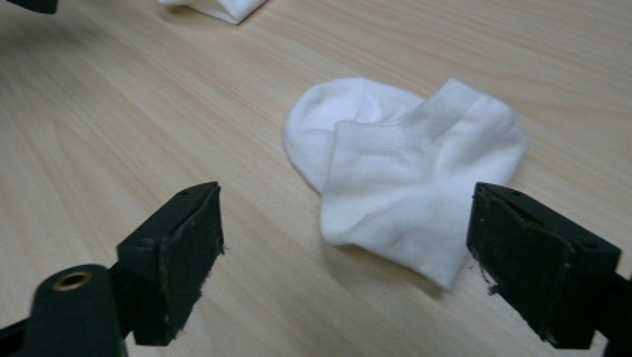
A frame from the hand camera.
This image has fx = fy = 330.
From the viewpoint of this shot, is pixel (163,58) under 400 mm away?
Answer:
yes
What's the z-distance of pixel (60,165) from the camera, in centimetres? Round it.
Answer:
Close to 17 cm.
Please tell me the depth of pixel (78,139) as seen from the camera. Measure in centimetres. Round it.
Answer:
Around 18 cm.
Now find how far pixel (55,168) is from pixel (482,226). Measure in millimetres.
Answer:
Roughly 202 mm in a straight line.
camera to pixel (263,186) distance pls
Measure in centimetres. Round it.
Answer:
Looks like 16 cm.
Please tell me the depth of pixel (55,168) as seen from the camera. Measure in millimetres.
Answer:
Roughly 171 mm from the viewpoint.
